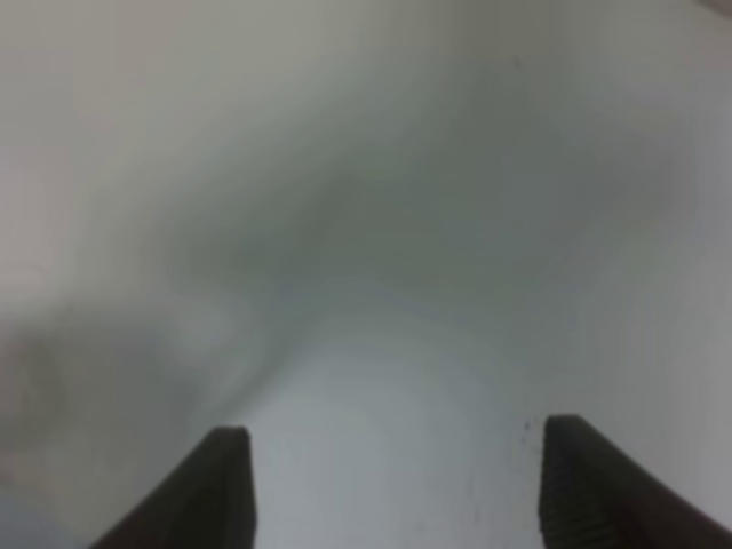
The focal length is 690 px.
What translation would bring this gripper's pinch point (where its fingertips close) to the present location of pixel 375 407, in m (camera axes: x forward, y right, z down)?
(0.096, 0.000, 0.011)

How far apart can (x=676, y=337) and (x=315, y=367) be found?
0.439ft

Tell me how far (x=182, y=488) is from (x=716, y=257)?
0.727ft

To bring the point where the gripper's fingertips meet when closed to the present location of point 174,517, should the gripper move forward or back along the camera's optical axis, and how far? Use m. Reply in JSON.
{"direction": "back", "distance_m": 0.021}

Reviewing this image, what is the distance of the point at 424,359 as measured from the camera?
221 mm

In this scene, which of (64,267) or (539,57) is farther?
(539,57)

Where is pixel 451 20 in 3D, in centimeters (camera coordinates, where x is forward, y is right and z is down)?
(22.3, 2.6, -8.1)

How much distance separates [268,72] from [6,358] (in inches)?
4.16

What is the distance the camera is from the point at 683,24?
9.97 inches

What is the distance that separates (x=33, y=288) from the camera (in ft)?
0.609

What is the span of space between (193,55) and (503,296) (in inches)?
4.76

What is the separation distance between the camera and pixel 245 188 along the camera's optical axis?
202 millimetres

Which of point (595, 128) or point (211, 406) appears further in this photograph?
point (595, 128)

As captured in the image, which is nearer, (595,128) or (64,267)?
(64,267)

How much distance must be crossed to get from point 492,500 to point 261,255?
110 mm

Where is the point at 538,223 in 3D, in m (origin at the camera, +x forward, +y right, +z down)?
(0.234, 0.057, -0.018)

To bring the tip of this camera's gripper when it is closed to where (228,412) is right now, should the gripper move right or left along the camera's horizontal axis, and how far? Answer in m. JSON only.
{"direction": "left", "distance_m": 0.043}

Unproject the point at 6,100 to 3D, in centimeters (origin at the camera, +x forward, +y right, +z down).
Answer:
(18.2, -9.4, -4.6)

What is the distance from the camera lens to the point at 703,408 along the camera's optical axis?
0.257m

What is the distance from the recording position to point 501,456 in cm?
23.1

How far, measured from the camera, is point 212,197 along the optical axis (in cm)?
19.9

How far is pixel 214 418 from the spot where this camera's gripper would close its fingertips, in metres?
0.094

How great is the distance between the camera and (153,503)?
0.104m

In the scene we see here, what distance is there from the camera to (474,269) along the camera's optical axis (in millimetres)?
227
